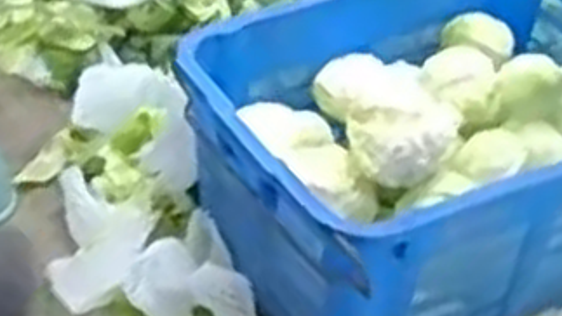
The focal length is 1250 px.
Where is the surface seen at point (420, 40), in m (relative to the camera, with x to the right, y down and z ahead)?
(0.218, -0.184, 1.954)

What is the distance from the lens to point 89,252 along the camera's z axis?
177.4 cm

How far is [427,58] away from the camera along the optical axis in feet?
6.298

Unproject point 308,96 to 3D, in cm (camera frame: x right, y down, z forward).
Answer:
(4.3, -9.5, 192.0)

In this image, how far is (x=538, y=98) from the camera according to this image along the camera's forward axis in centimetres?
179.4

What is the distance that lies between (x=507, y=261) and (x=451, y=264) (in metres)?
0.104

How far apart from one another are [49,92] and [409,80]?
0.646m

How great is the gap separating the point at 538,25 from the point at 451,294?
1.707 ft

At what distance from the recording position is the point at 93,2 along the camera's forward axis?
2241mm

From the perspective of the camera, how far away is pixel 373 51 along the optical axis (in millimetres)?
1938

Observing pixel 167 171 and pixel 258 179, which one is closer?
pixel 258 179

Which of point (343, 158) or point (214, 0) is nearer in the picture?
point (343, 158)

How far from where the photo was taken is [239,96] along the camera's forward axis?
6.088 feet

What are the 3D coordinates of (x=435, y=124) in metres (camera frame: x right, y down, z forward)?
(0.213, -0.047, 1.717)

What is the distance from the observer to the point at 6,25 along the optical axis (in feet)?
7.509

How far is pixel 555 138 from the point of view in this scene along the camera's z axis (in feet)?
5.992

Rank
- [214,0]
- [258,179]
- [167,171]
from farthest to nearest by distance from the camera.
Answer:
[214,0]
[167,171]
[258,179]

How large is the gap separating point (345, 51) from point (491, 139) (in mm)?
276

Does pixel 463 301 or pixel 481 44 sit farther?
pixel 481 44

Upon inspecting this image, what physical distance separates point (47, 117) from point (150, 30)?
0.240 meters

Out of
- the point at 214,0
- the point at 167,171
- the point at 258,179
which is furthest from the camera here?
the point at 214,0

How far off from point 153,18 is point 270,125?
1.899 ft

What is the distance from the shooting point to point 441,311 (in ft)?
5.548
